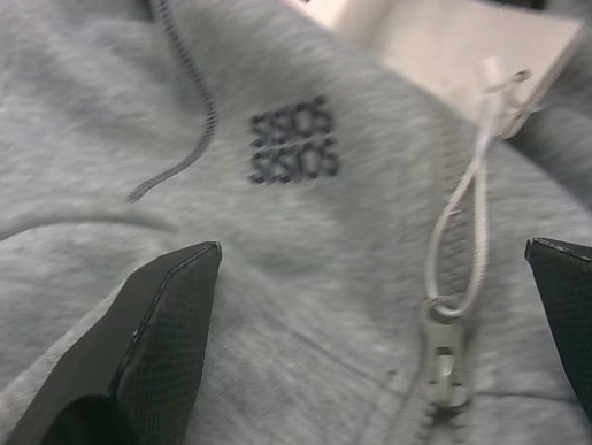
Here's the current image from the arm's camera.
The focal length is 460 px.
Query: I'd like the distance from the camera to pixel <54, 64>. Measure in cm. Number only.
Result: 16.1
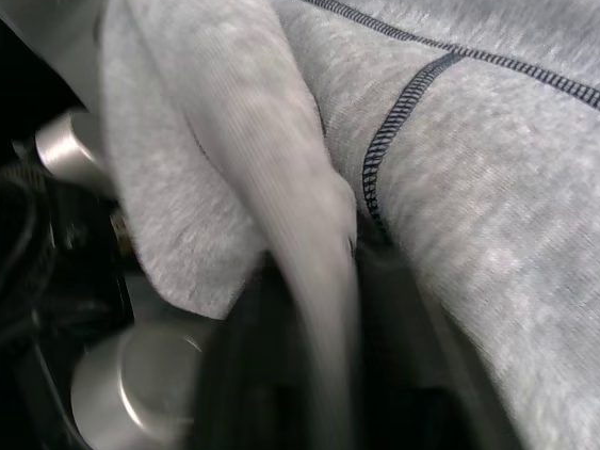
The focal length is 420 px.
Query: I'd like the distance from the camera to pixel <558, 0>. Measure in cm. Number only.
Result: 9.1
